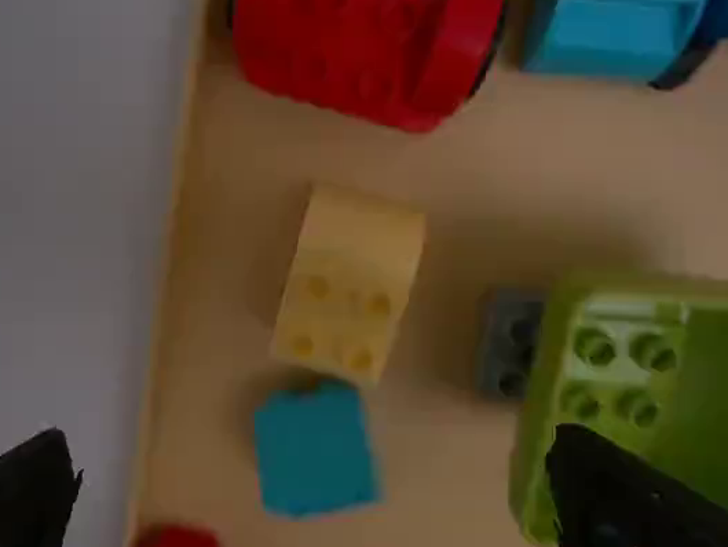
(1) Please estimate how far the black wheel near (480, 75) lies ahead of the gripper tips along its pointing axis.
A) 4.2 cm
B) 6.0 cm
Solution: B) 6.0 cm
(2) You're trying to reach the red vehicle. Move left or right?
A) right
B) left
Solution: A) right
(3) How far forward must the end effector still travel before its fingertips draw even with the pale yellow plastic block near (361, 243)?
A) 3.3 cm
B) 6.1 cm
Solution: B) 6.1 cm
(4) What two moves in the plane perpendicular to the gripper's axis would put the TCP in line with the black wheel near (480, 75)?
A) 3.9 cm to the left; 5.7 cm up
B) 3.9 cm to the right; 5.7 cm up
C) 3.9 cm to the left; 5.7 cm down
D) 3.9 cm to the right; 5.7 cm down
Solution: B) 3.9 cm to the right; 5.7 cm up
(5) Is the gripper lined up with the pale yellow plastic block to within 3 cm?
A) No
B) Yes
Solution: B) Yes
(6) Robot self-check: advance 3.3 cm in gripper direction; still short of the red vehicle?
A) Yes
B) No
Solution: A) Yes
